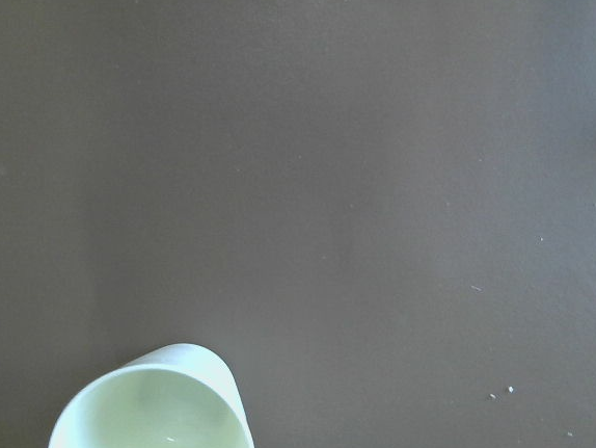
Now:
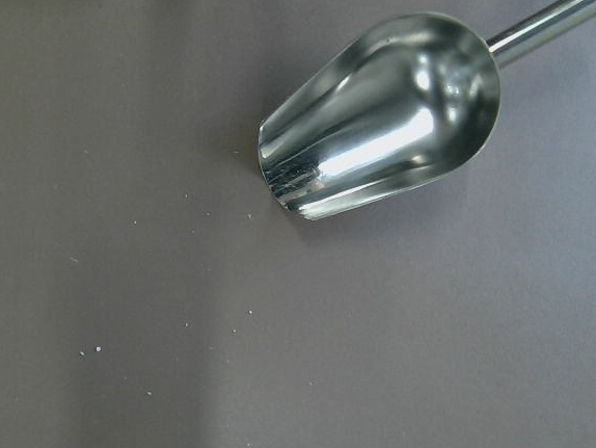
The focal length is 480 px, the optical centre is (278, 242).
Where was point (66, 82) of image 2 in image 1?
[453, 79]
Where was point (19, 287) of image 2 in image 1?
[415, 325]
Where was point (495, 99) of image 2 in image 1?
out of view
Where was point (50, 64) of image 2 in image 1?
[432, 59]
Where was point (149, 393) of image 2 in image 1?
[569, 434]
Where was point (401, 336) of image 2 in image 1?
out of view
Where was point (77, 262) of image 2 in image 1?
[479, 291]
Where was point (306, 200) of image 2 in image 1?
out of view
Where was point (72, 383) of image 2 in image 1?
[483, 431]
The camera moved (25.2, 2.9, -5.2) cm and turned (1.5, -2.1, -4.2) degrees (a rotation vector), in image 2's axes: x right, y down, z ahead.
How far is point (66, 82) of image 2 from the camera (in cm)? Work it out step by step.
Same point in image 1: (453, 79)
Lens distortion: small
Corrected for the turn = (453, 79) rotated by (-1.5, 2.1, 4.2) degrees = (483, 105)
Disparity in x = 483 - 66 = 417 px
Pixels from centre = 483 - 278 = 205 px
Depth = (focal length · move right - pixels from centre · move ahead) / disparity = (480 · 25.2 - 205 · (-5.2)) / 417 = (12096 - (-1066)) / 417 = 13162 / 417 = 31.6 cm
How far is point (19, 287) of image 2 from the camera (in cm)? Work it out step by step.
Same point in image 1: (415, 325)
Lens distortion: small
Corrected for the turn = (415, 325) rotated by (-1.5, 2.1, 4.2) degrees = (428, 350)
Disparity in x = 428 - 19 = 409 px
Pixels from centre = 428 - 278 = 150 px
Depth = (focal length · move right - pixels from centre · move ahead) / disparity = (480 · 25.2 - 150 · (-5.2)) / 409 = (12096 - (-780)) / 409 = 12876 / 409 = 31.5 cm
